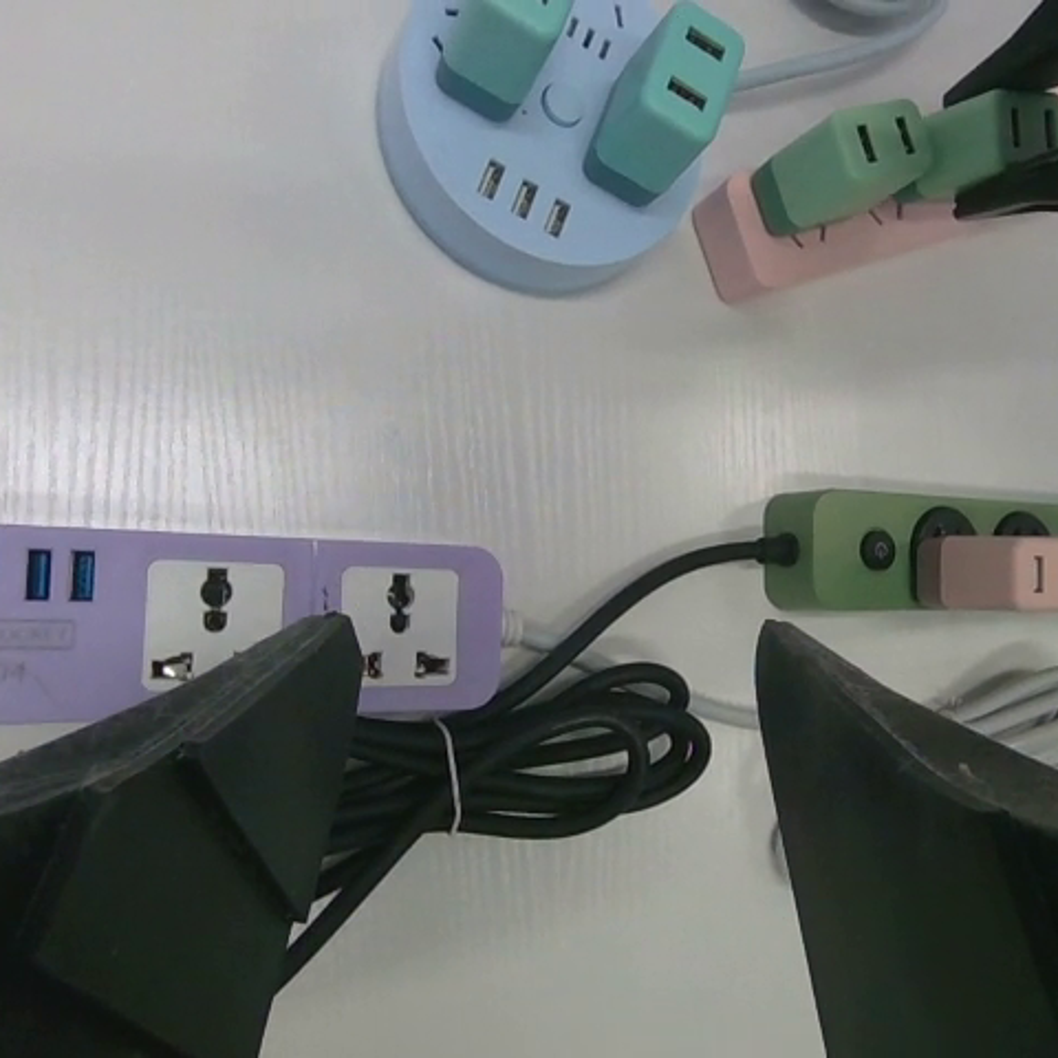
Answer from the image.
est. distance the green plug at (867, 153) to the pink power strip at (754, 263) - 51 mm
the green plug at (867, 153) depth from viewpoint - 278 mm
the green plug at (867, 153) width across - 32 mm
